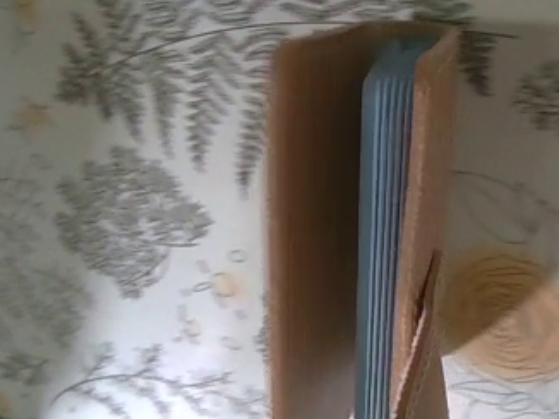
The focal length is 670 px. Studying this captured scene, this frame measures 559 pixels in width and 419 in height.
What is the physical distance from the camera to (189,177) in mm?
228

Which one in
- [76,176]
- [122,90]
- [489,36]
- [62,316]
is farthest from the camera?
[62,316]

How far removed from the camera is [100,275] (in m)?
0.27

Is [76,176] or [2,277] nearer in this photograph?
[76,176]

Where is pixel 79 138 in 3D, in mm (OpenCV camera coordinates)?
(-70, -25, 252)

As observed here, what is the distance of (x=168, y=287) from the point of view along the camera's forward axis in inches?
9.87

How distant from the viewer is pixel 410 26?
0.17m

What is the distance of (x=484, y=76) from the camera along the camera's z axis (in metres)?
0.16

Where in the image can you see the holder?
[326,267]

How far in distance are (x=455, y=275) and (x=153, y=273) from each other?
116 mm

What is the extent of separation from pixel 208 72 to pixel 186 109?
0.02 meters

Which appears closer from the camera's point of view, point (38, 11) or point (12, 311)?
point (38, 11)

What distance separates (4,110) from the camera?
0.27 meters

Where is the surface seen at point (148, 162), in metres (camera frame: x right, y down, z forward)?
(-0.043, -0.016, 0.237)

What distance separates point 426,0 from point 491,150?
4.1 cm

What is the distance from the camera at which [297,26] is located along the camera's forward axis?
18.9cm

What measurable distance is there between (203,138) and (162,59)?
1.09 inches

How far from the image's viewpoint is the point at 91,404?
0.984ft
